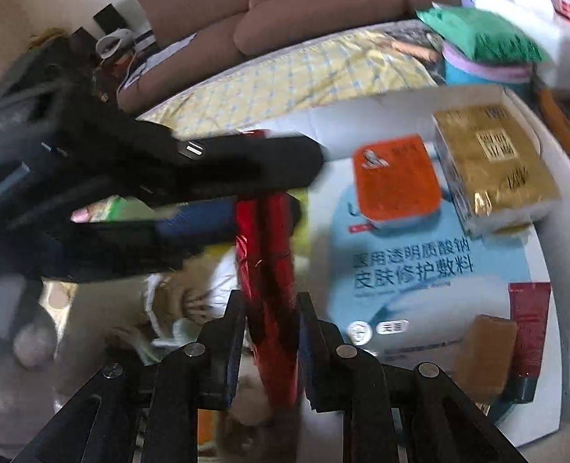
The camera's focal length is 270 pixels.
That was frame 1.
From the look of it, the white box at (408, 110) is 5.4 inches from the camera.
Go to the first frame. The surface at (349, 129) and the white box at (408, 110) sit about 1.5 inches from each other.
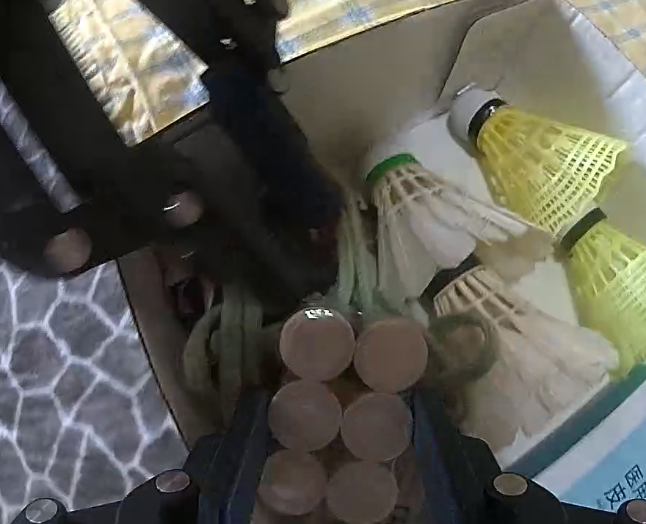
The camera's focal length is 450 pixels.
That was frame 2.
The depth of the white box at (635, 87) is 5.4 inches.
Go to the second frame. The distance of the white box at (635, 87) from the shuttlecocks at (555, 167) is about 2.0 inches.
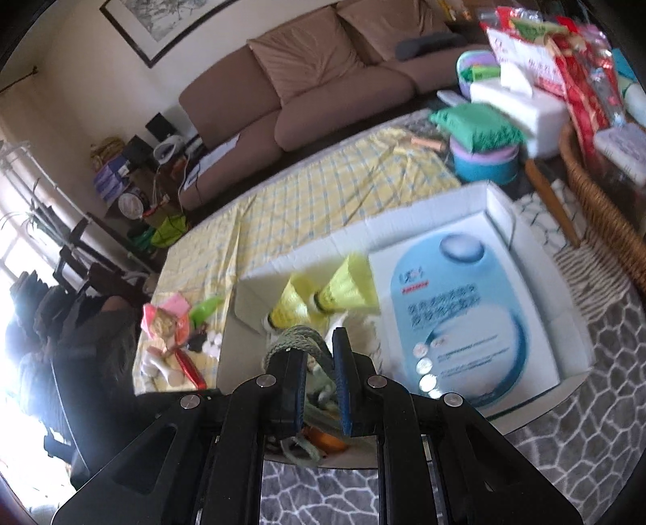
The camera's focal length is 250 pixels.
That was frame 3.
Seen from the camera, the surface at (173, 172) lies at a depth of 43.9 inches.
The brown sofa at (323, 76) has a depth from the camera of 40.3 inches.
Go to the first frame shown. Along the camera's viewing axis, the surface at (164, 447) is 1.6 inches out.
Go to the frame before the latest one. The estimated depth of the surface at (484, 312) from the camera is 5.4 inches.
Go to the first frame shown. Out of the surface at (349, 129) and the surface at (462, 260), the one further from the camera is the surface at (349, 129).
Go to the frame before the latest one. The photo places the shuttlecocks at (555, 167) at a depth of 6.1 inches.
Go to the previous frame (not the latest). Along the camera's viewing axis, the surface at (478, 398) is 5.1 inches out.
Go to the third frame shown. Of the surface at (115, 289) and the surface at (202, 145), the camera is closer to the surface at (115, 289).
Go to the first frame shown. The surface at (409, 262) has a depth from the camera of 4.7 inches.
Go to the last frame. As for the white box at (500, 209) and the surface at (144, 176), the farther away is the surface at (144, 176).
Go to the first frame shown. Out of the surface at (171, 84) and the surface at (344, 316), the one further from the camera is the surface at (171, 84).
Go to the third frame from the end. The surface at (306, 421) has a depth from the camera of 4.0 inches.
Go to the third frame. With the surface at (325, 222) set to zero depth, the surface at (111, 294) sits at 17.0 inches.
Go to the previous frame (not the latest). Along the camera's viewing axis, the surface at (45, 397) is 7.2 inches out.
